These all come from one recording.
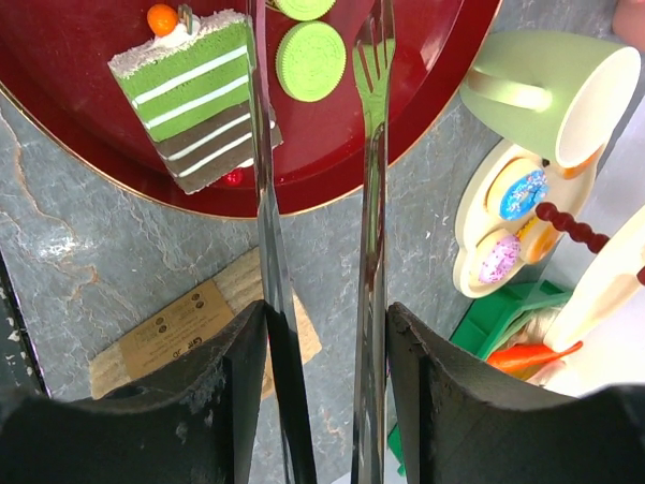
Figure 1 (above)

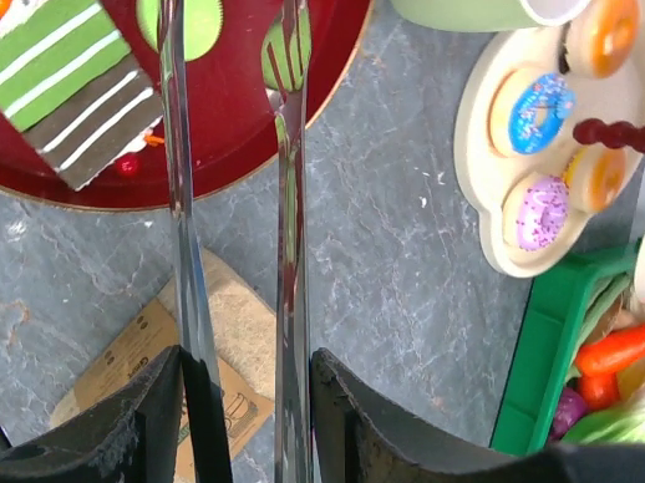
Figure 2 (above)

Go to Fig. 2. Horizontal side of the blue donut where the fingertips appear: left
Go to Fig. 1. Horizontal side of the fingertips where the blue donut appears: right
